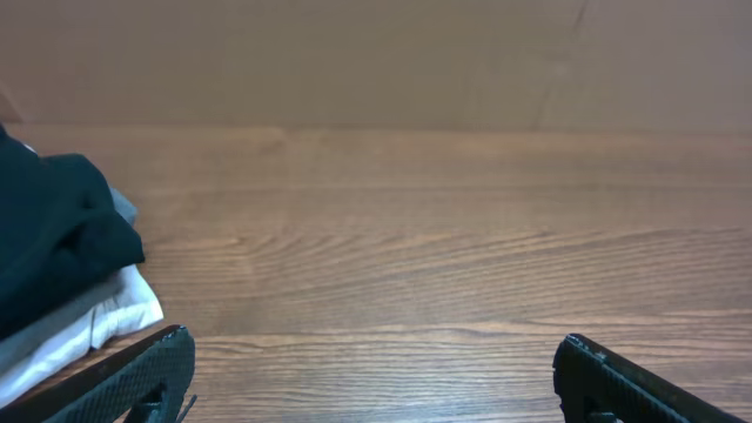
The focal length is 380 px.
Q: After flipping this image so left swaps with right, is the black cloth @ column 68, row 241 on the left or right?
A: Right
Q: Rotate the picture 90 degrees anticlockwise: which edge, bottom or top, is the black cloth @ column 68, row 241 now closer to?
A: Bottom
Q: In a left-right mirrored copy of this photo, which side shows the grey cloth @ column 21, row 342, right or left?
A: Right
